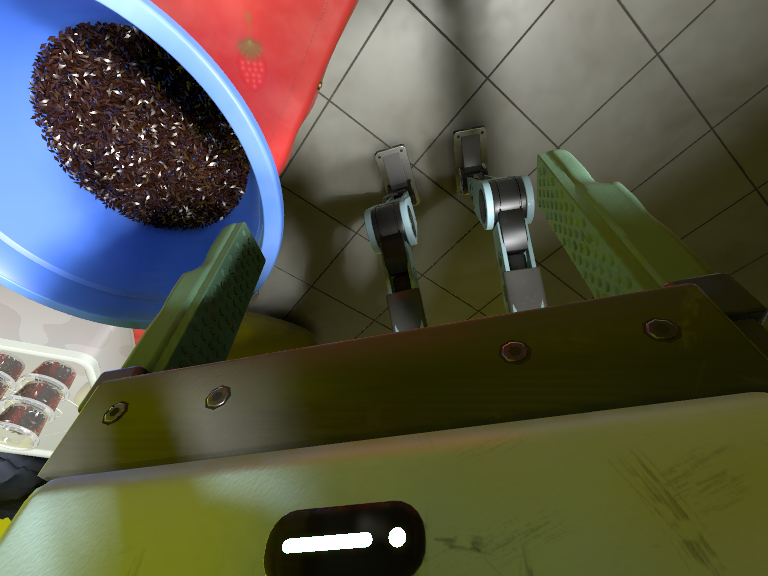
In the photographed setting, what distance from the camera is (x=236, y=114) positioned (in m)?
0.264

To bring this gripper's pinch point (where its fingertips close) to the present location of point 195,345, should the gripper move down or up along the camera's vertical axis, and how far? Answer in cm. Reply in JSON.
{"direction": "down", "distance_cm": 4.6}

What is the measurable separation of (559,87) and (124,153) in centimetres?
103.7

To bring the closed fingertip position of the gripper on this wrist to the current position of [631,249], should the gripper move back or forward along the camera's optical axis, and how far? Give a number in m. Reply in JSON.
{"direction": "back", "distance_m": 0.062}

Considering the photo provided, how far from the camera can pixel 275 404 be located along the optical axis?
2.48 inches

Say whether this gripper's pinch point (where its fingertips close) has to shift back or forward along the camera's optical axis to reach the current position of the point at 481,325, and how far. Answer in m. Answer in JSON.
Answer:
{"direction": "back", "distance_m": 0.085}

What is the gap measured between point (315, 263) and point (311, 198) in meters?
0.258

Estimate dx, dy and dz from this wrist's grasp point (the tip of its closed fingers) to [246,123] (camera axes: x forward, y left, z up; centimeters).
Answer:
(11.8, 9.7, 8.5)

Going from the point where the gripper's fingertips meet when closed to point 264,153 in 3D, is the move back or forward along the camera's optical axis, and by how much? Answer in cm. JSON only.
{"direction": "forward", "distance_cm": 13.2}

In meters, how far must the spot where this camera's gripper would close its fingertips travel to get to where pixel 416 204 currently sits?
1.095

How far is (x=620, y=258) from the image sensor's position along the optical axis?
0.087m

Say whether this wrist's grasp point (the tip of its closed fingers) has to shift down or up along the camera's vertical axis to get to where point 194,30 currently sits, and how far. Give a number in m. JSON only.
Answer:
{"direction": "up", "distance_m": 0.196}

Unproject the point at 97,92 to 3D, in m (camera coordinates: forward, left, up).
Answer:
(0.353, 0.262, 0.179)

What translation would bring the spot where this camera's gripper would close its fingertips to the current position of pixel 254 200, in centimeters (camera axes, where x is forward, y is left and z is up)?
(23.8, 13.2, 5.9)

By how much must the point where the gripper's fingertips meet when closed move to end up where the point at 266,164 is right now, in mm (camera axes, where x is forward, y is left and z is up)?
(137, 89, 62)

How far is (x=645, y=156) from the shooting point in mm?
1138

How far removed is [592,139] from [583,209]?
1.210 metres

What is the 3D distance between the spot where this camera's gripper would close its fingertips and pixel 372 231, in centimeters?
60.5

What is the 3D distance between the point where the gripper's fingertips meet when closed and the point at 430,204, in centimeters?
112.7

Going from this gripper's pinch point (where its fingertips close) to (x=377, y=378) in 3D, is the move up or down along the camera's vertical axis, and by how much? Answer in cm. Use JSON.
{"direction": "down", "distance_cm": 4.4}
